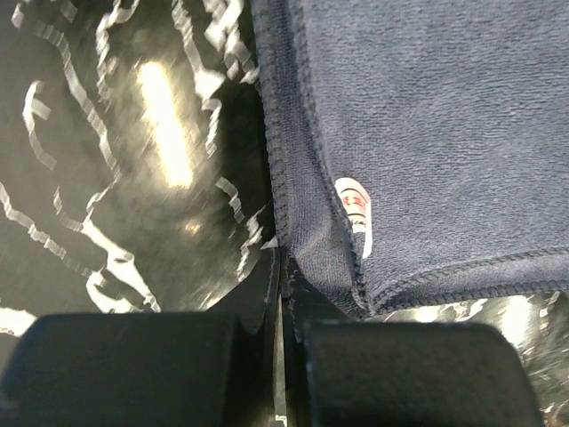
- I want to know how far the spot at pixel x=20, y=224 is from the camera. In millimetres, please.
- 134 mm
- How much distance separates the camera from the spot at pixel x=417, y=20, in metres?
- 0.115 m
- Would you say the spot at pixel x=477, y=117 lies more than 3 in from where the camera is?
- Yes
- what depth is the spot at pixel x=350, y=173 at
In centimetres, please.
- 14.0 cm
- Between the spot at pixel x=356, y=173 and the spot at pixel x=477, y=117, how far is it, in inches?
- 2.0 in
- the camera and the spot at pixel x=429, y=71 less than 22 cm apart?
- Yes
